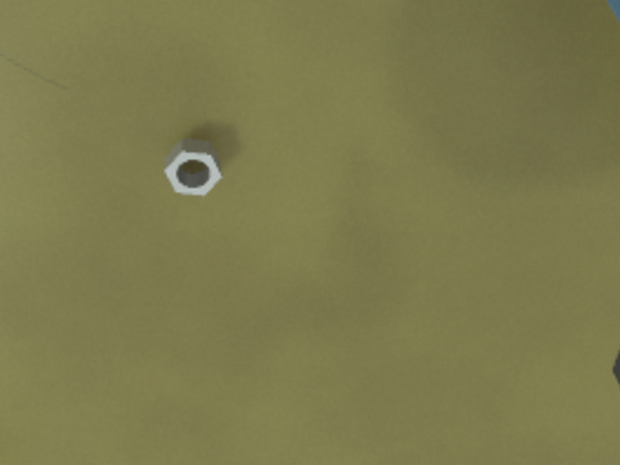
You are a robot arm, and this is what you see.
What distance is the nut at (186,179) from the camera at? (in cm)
25.6 cm.
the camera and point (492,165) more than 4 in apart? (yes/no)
Yes.
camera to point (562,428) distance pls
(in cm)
33.1 cm.
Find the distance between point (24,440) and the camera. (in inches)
12.4 in.
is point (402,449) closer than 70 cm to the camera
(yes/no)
Yes.
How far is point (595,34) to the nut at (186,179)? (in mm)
106 mm.
